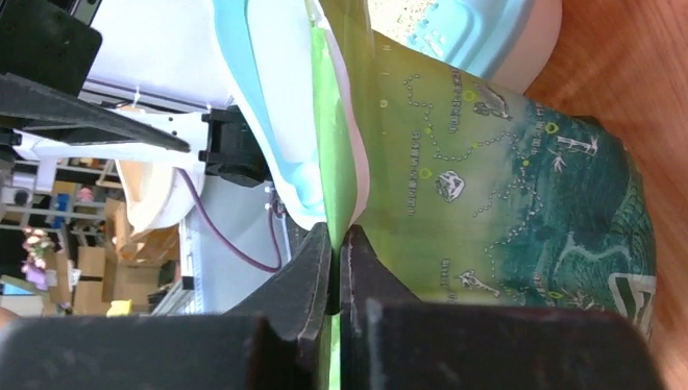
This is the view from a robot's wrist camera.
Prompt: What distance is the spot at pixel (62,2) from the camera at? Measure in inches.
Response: 8.5 inches

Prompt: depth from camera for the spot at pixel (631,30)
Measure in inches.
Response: 11.9 inches

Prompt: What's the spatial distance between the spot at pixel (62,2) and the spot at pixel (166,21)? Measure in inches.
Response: 22.4 inches

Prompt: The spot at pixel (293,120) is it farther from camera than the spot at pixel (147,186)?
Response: no

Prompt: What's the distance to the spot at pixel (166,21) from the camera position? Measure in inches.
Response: 28.7 inches

